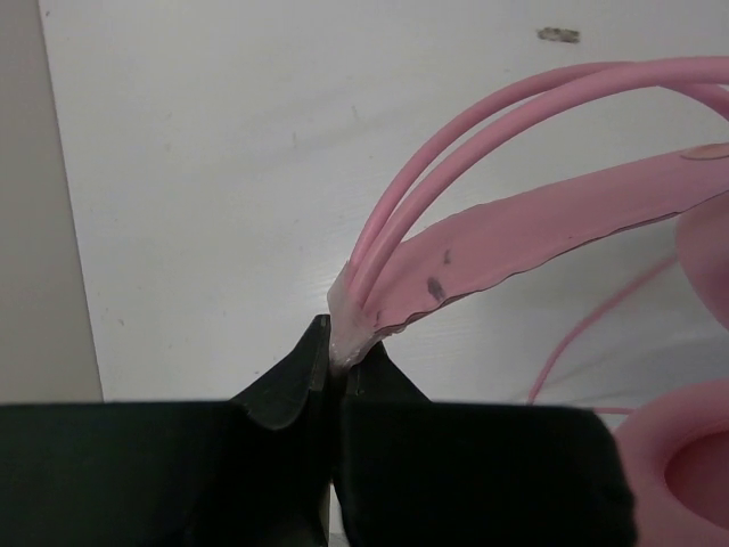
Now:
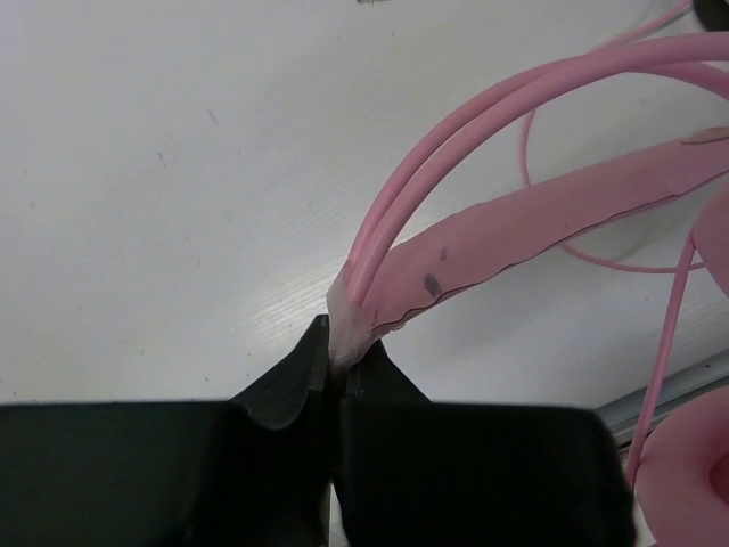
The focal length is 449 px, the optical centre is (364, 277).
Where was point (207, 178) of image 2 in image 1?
[333, 171]
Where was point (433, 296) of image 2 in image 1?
moved
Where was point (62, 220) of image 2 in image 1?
[190, 169]
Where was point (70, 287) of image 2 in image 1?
[180, 233]
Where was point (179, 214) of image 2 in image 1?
[296, 198]
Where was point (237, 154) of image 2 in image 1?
[369, 157]
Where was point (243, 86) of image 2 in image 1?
[395, 91]
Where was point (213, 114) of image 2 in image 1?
[358, 111]
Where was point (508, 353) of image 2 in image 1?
hidden
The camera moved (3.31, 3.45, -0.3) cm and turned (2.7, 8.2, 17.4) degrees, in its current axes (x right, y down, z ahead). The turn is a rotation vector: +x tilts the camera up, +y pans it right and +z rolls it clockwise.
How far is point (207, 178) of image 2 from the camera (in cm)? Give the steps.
Same point in image 1: (333, 171)
Lens distortion: small
Without the rotation = (333, 171) rotated by (-2.7, -8.2, -17.4) degrees = (241, 215)
Shift in y = 215 - 178 = 37 px
Pixels from centre = 215 - 277 = -62 px
Depth = (focal length · move down - pixels from centre · move ahead) / shift = (449 · 3.45 - (-62) · (-0.3)) / 37 = (1549.05 - 18.6) / 37 = 1530.45 / 37 = 41.4 cm
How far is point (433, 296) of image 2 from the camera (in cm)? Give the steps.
Same point in image 1: it moved, so can't triangulate
Depth by eye ≈ 10.8 cm
